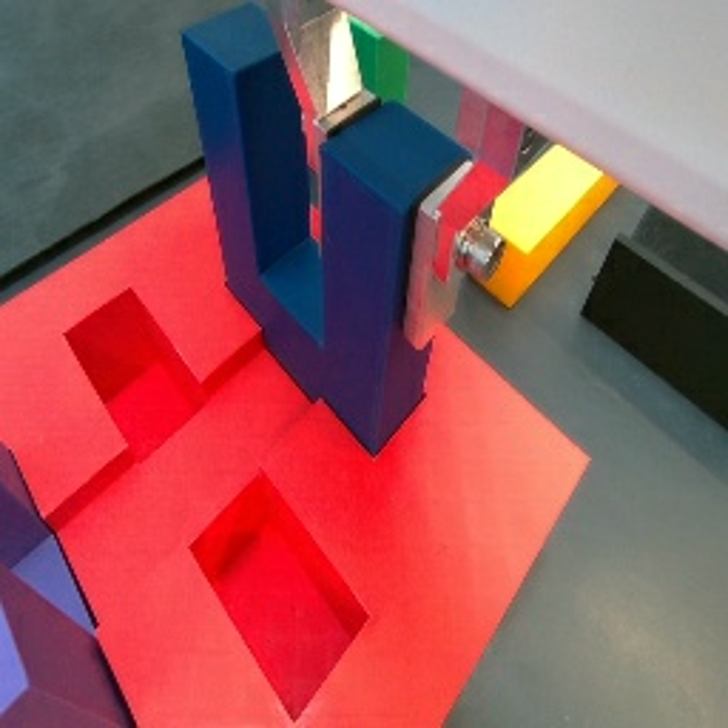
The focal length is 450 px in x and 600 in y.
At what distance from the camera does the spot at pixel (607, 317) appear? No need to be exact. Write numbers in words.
Twenty-eight centimetres
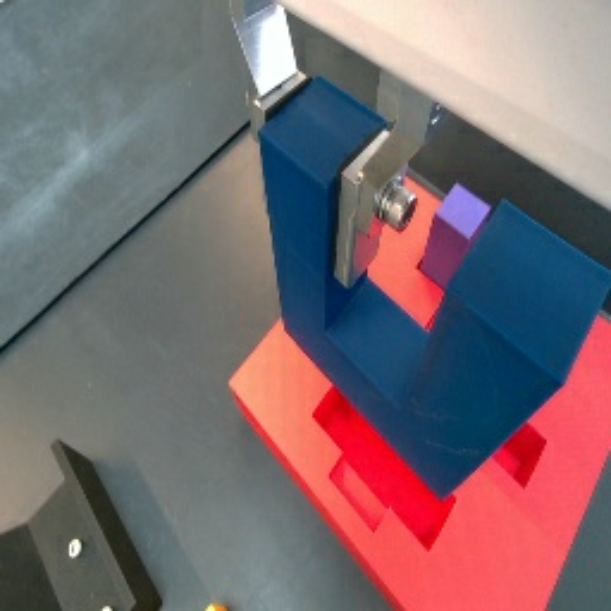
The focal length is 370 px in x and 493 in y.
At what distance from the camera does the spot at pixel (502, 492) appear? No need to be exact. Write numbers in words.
Twenty-five centimetres
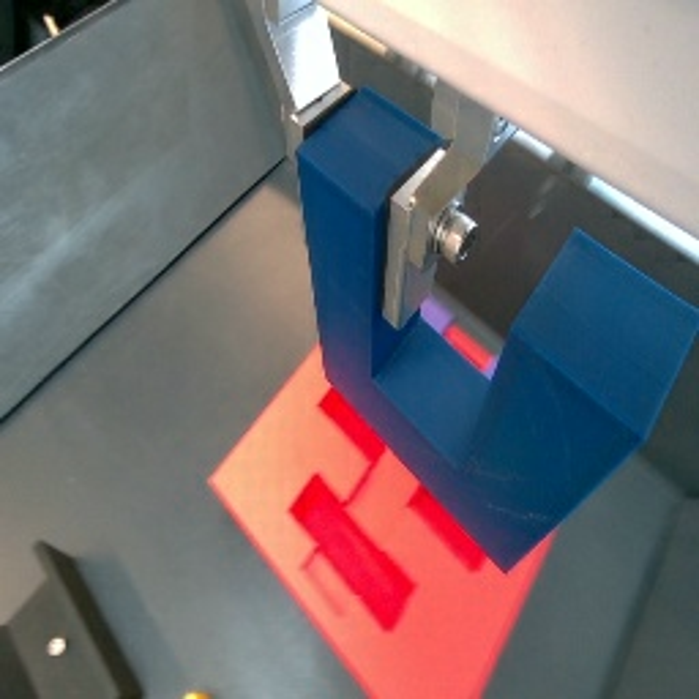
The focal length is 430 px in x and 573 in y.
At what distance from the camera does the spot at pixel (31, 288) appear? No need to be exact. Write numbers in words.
Forty-five centimetres
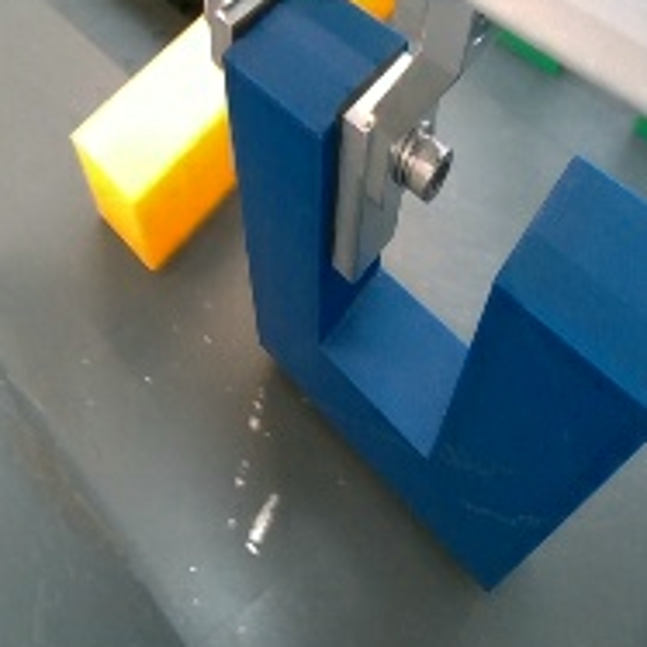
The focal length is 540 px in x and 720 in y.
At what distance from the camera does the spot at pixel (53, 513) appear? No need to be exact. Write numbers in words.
Seventeen centimetres
